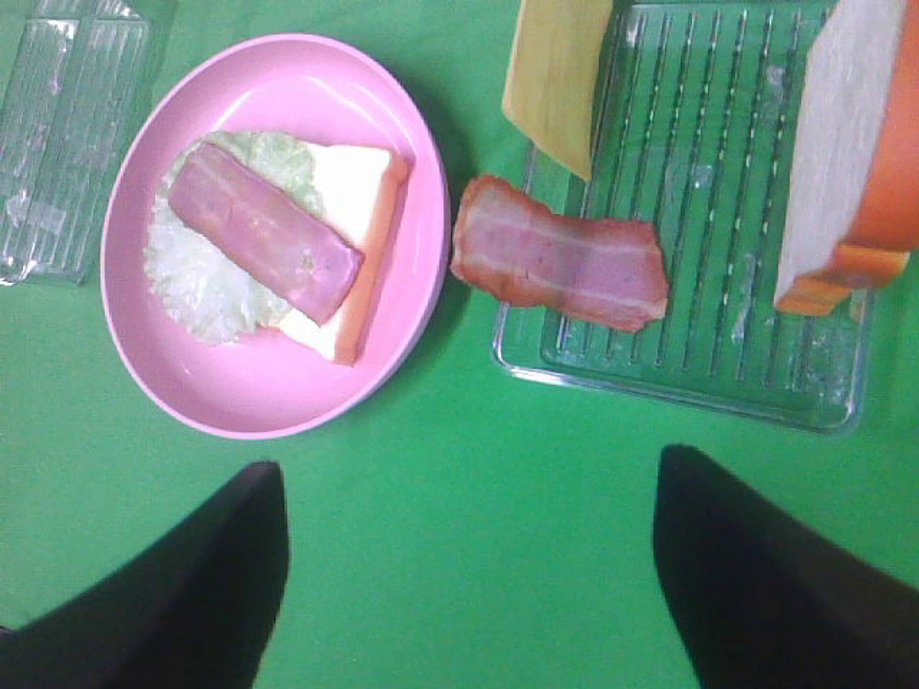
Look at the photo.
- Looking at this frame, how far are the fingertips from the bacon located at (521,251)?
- Around 18.7 centimeters.
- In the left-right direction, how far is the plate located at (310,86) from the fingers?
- Left by 7.6 centimeters.
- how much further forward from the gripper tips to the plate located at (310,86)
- Around 32.0 centimeters.
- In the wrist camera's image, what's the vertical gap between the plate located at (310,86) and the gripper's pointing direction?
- Up by 5.0 centimeters.
